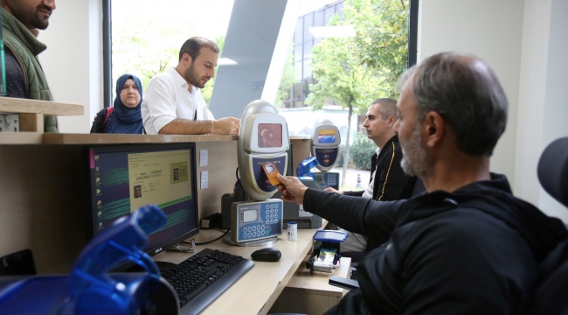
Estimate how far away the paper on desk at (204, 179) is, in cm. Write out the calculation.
Endpoints: (204, 170), (204, 188)
Physical span ≈ 9.3 cm
Span in pixels = 188 - 170 = 18 px
Focal length ≈ 390 px
Depth = focal length * physical span / span in pixels = 390 * 9.3 / 18 = 201.5 cm
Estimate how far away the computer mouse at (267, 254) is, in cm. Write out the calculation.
Endpoints: (251, 254), (281, 255)
Physical span ≈ 11.6 cm
Span in pixels = sqrt((281 - 251)^2 + (255 - 254)^2) = 30 px
Depth = focal length * physical span / span in pixels = 390 * 11.6 / 30 = 150.8 cm
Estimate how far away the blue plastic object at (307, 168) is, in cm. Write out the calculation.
Endpoints: (309, 156), (309, 180)
Physical span ≈ 13.6 cm
Span in pixels = 180 - 156 = 24 px
Depth = focal length * physical span / span in pixels = 390 * 13.6 / 24 = 221.0 cm
